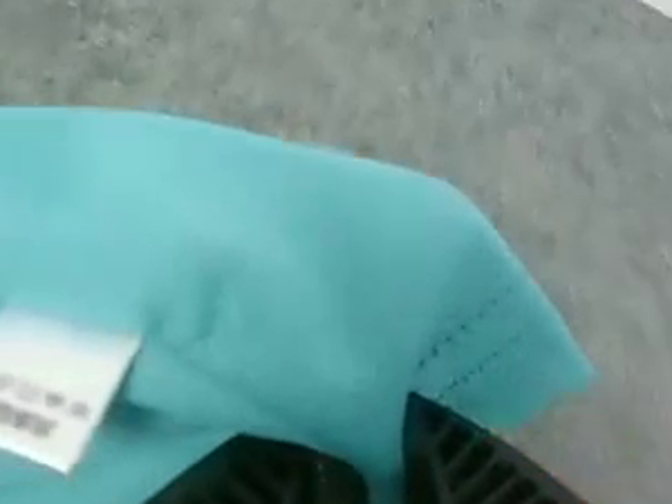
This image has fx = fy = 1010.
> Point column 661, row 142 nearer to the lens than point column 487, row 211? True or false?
false
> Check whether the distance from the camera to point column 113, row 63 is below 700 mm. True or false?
true
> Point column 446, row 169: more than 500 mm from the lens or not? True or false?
false
